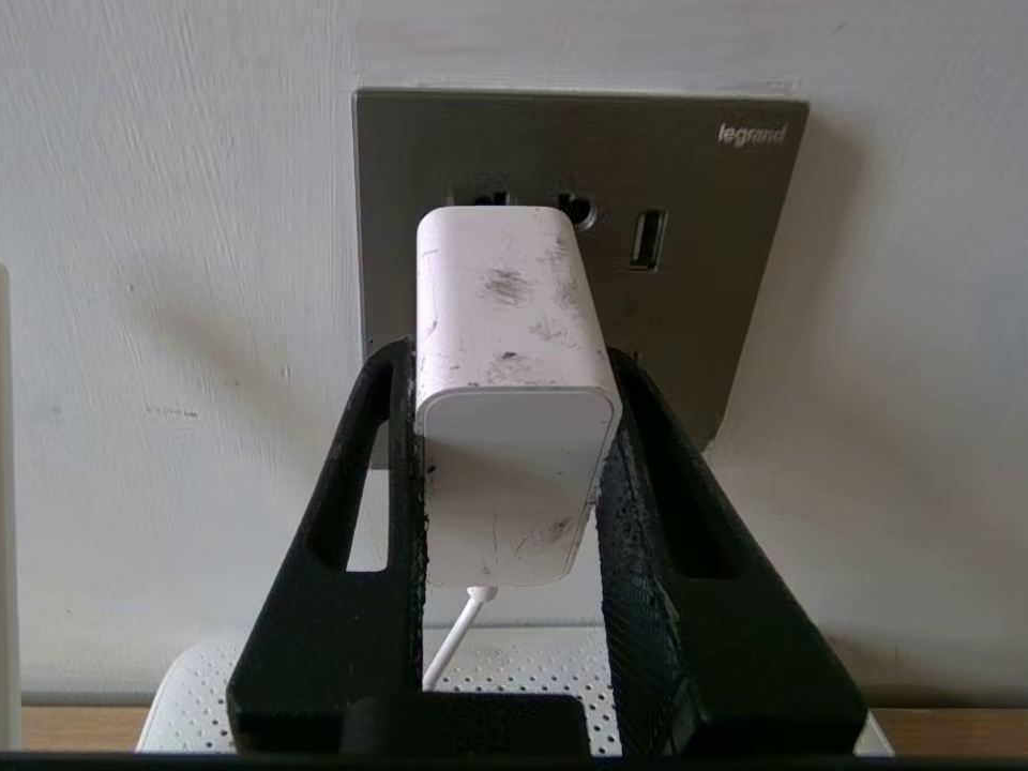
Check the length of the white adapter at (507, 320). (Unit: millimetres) About 67 mm.
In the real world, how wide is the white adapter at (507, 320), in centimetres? 2.8 cm or so.
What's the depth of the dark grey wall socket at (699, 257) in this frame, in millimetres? Approximately 147 mm.
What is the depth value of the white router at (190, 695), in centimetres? I'd say 19.2 cm.
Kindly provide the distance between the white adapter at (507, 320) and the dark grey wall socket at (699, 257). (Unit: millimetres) My estimate is 64 mm.
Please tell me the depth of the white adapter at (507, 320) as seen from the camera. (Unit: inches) About 4.1 in from the camera.
